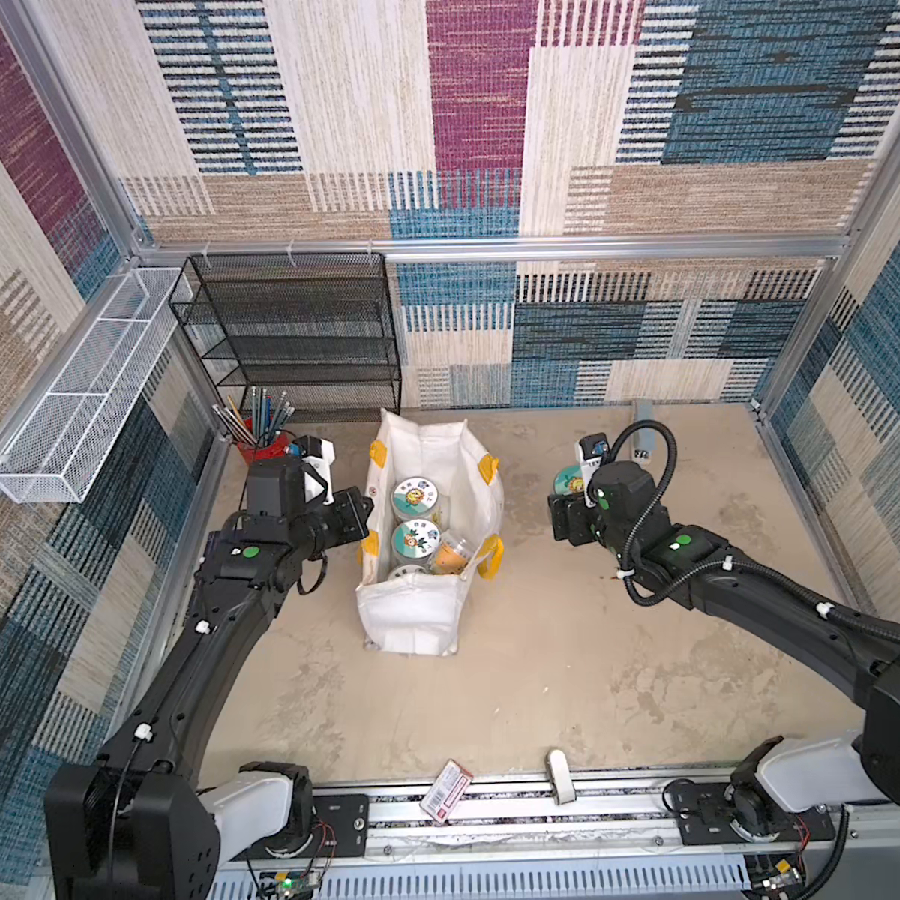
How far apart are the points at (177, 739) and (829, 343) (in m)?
1.168
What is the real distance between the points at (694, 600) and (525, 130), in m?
0.688
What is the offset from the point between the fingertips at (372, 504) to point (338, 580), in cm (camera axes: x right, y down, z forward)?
-2.7, 9.2, -9.0
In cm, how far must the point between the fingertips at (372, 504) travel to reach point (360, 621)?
16.6
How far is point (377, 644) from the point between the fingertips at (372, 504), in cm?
23.4
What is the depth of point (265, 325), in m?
1.098
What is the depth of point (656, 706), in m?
0.847
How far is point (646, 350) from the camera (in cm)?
116.9
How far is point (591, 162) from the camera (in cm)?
87.0
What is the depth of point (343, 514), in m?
0.717
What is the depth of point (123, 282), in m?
0.891
